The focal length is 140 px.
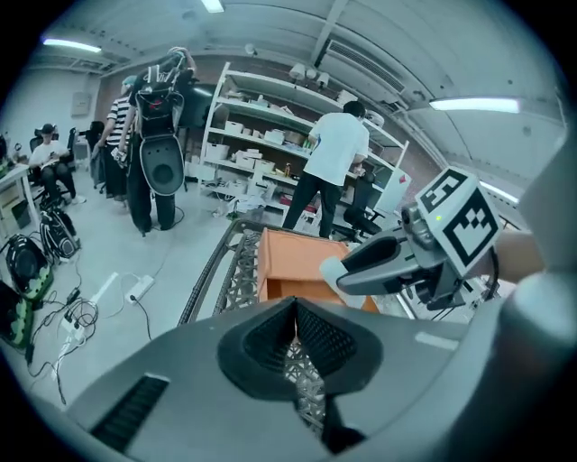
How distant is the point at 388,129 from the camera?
200.5 centimetres

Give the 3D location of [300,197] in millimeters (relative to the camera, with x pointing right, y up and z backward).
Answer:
(115, 324, -1408)

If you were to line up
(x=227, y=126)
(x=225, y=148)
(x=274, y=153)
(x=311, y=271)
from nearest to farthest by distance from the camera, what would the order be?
(x=311, y=271) → (x=227, y=126) → (x=225, y=148) → (x=274, y=153)

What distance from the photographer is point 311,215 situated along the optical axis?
2.164 meters

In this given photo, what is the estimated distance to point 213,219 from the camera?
1526 millimetres

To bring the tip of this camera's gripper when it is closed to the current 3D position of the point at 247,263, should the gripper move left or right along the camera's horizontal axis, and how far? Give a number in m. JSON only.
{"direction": "left", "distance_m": 0.117}

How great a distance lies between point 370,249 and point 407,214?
0.242 ft

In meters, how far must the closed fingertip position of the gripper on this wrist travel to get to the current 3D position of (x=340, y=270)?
0.094

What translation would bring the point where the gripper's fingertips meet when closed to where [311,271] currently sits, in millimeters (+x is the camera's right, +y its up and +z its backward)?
(37, -36, -160)

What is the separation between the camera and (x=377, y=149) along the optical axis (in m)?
2.187

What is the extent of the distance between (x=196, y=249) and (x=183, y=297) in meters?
0.476

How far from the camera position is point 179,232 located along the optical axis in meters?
1.158

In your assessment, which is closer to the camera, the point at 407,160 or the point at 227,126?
the point at 227,126

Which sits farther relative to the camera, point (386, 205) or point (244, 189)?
point (386, 205)

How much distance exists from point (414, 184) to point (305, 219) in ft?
10.117

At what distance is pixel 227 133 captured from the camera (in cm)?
152.0

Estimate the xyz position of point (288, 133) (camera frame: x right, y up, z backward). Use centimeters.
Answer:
(-1.1, 137.8, -174.6)

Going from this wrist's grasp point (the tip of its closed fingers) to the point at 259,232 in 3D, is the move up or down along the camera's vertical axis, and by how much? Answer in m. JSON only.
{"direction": "up", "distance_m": 0.038}

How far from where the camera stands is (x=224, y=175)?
2.288 meters

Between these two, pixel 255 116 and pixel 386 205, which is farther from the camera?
pixel 386 205

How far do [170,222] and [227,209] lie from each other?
708mm

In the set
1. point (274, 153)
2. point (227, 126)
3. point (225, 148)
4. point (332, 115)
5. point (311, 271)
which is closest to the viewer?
point (311, 271)

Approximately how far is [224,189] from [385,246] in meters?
2.132

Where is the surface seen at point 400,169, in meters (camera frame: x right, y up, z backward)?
(2.481, 1.313, -2.408)

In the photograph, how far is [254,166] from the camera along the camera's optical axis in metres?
1.735

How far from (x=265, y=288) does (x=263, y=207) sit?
1545 mm

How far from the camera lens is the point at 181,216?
1.360 m
